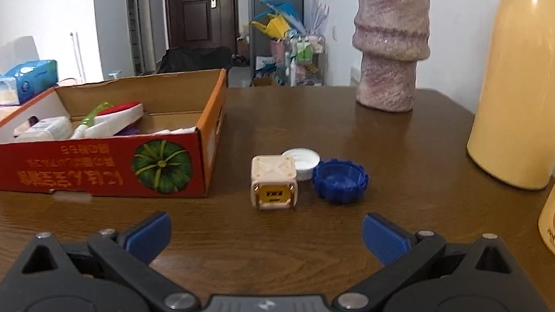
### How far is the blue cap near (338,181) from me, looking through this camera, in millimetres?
273 millimetres

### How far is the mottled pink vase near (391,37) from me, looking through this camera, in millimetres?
402 millimetres

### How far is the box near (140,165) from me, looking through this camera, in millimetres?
251 millimetres

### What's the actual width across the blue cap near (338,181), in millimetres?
51 millimetres

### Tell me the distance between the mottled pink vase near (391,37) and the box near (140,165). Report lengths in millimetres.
385 millimetres

